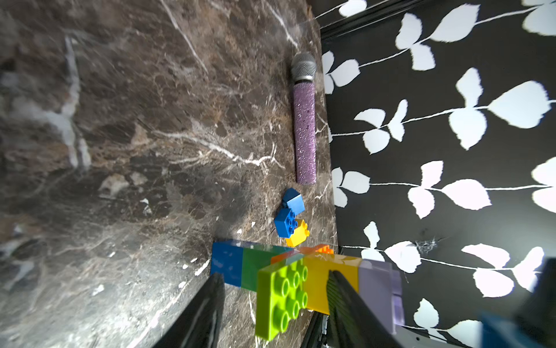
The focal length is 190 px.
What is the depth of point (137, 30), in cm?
14.5
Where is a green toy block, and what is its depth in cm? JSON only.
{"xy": [282, 297], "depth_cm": 10.9}
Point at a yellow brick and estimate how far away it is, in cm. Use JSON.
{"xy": [319, 262], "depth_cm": 12.6}
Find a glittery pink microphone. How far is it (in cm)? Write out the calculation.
Location: (304, 64)
Edge pixels: (293, 118), (314, 118)
Size in pixels = 314 - 293 = 21 px
True size: about 4.0 cm
Distance = focal length * true size / size in pixels = 190 * 4.0 / 21 = 36.2 cm
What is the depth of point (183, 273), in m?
0.167
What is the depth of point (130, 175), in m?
0.136
